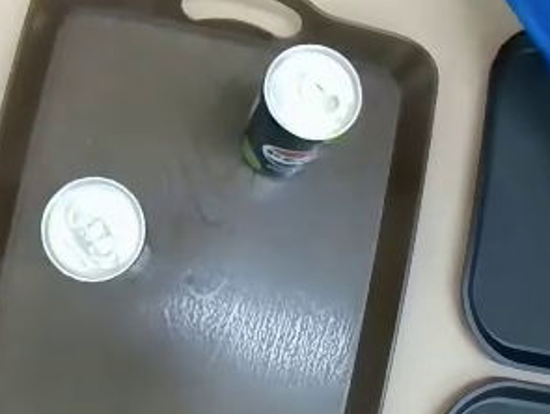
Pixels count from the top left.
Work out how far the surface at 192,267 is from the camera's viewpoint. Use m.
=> 0.447 m
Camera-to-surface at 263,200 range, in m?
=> 0.460 m
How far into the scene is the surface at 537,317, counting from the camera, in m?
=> 0.482 m
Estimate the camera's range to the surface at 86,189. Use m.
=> 0.327 m
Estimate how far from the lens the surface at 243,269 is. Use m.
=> 0.452 m
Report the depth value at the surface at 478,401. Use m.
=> 0.465 m
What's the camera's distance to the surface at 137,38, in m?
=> 0.463 m
